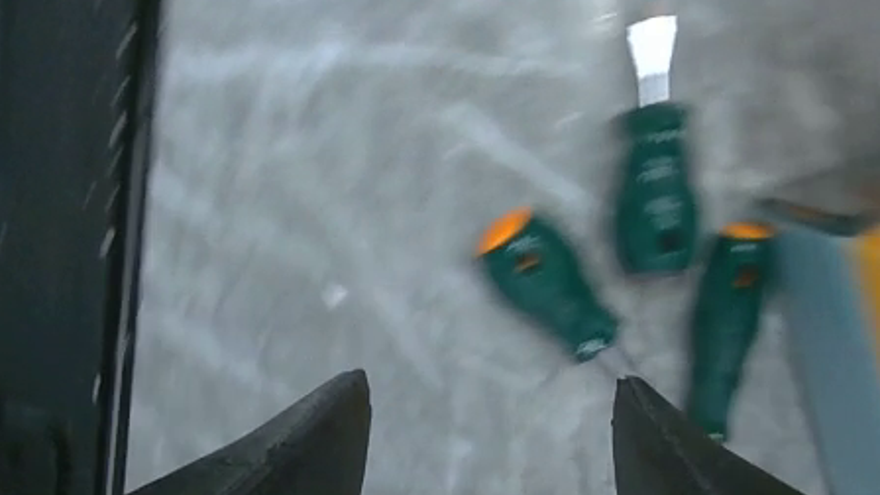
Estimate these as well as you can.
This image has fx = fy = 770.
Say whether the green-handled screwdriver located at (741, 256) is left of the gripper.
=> No
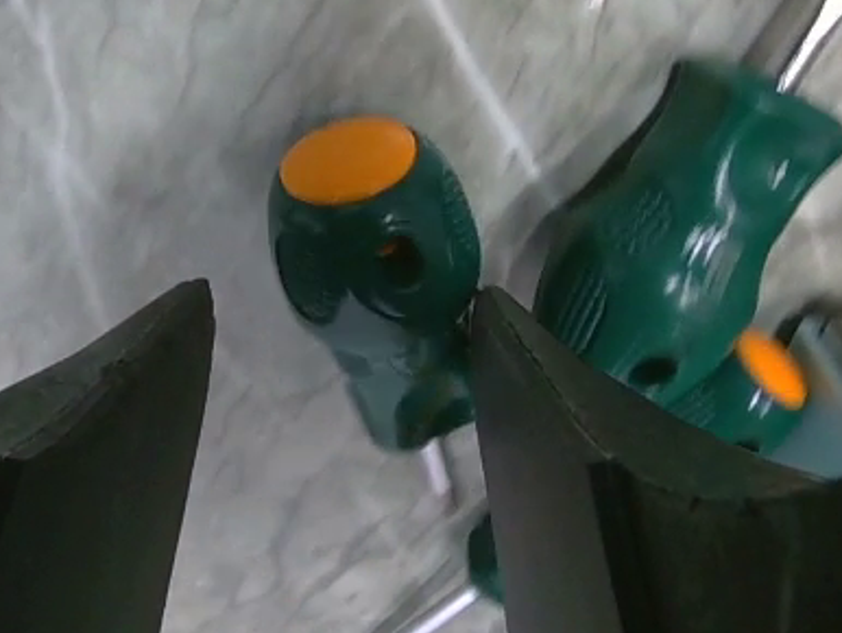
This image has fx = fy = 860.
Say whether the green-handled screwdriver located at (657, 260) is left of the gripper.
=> No
